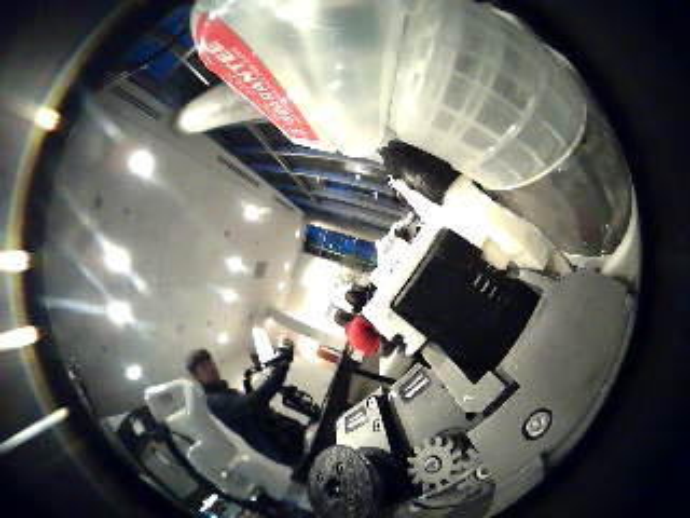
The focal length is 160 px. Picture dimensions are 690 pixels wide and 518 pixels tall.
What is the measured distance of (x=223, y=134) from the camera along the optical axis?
2.640 metres

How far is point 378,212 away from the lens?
510.8 centimetres

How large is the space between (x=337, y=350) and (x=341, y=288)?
2.482m

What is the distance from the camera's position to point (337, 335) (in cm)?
594.5

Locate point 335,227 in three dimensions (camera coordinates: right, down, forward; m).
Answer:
(-0.331, -1.010, 5.909)

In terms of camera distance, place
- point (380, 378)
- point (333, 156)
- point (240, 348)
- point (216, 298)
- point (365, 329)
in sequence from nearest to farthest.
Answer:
point (380, 378)
point (365, 329)
point (333, 156)
point (216, 298)
point (240, 348)

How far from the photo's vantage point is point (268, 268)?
17.059 ft

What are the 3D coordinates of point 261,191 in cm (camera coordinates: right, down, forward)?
(-219.8, -171.6, 389.7)

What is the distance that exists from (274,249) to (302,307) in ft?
8.791

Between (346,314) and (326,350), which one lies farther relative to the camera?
(326,350)

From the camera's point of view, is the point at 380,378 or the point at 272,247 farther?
the point at 272,247

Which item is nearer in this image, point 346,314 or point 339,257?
point 346,314

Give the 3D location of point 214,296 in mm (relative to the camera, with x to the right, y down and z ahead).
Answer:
(-3263, 1043, 3345)

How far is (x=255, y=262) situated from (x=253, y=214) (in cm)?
144.2

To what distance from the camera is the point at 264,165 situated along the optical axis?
3834 mm

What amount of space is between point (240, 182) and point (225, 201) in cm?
58.3

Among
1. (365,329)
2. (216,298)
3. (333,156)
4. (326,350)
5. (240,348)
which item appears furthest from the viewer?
(326,350)

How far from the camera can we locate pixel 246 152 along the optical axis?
3.163 metres

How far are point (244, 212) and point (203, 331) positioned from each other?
3284 mm

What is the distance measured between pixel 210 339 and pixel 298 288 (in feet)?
12.671

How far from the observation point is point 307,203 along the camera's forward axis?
536.9 centimetres

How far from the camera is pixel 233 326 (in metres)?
4.199

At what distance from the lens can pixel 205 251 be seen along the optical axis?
9.441ft
